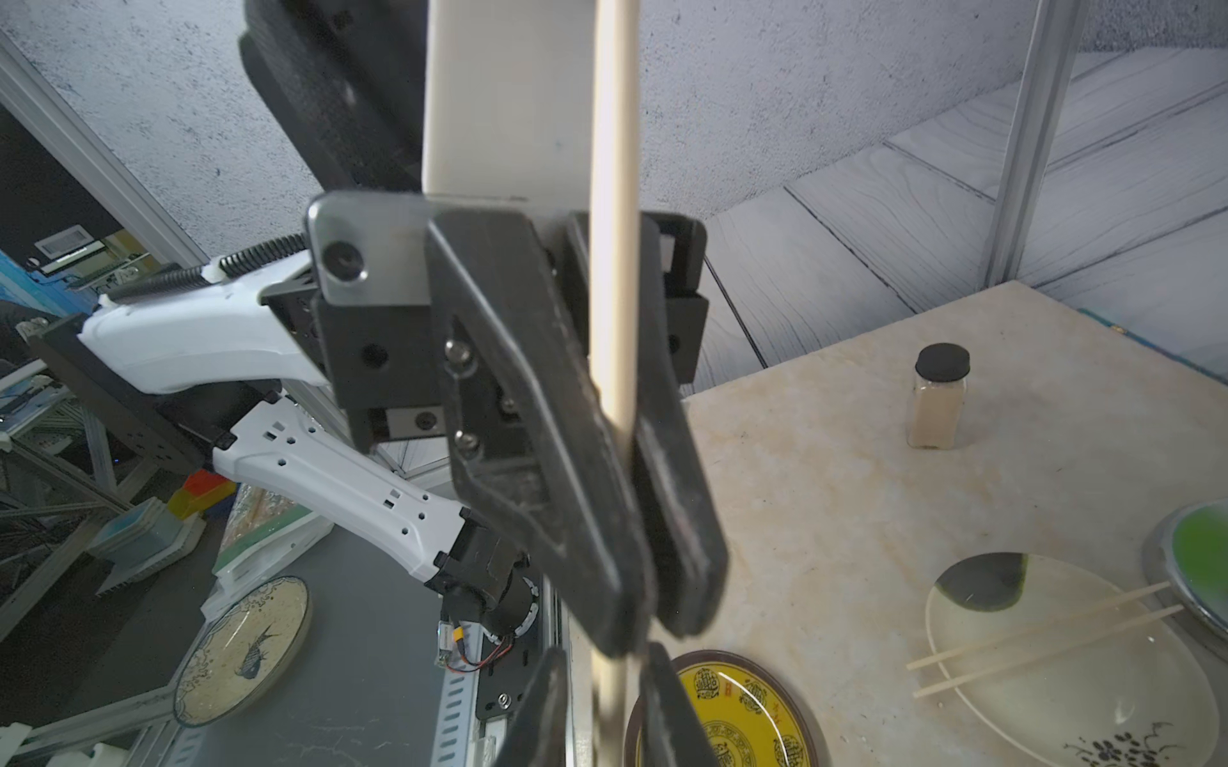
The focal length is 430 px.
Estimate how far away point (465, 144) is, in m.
0.100
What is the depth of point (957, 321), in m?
0.583
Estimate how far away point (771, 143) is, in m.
0.513
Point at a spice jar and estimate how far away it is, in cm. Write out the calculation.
Position in the image: (940, 385)
Edges: (931, 447), (945, 343)
Apparent size = √((945 − 931)² + (447 − 343)²) = 105 px
Actual size ≈ 10.6 cm
Depth = focal length × actual size ÷ apparent size = 430 × 10.6 ÷ 105 = 43.4 cm
